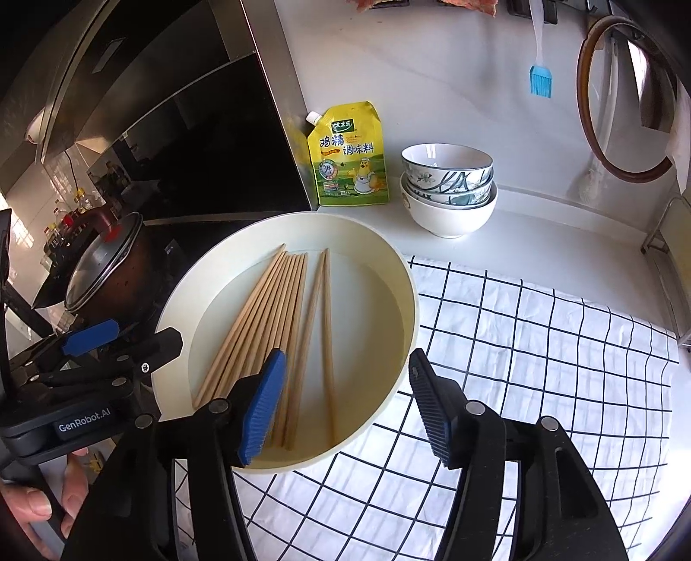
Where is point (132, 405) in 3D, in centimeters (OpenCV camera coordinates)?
(-8.5, 4.4, 7.2)

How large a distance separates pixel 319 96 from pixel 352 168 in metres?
0.136

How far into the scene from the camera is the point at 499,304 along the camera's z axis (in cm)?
27.4

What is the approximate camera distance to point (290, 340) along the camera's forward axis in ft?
0.903

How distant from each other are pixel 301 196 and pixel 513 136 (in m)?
0.354

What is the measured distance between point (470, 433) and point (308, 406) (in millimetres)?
195

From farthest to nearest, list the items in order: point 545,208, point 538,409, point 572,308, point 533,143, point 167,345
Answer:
point 545,208, point 533,143, point 572,308, point 538,409, point 167,345

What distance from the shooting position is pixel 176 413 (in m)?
0.207

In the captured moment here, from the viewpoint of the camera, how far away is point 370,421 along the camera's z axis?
164mm

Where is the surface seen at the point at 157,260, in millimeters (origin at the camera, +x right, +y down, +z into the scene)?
(-282, -52, 320)

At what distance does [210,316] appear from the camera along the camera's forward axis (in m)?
0.320

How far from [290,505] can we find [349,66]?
54.5cm

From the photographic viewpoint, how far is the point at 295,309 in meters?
0.297

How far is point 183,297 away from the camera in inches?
11.55

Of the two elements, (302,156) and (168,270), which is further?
(302,156)

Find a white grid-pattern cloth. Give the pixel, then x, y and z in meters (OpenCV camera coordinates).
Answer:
(540,345), at (0.218, 0.057, 0.238)

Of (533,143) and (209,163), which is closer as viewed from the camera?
(533,143)

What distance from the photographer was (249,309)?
0.307 meters
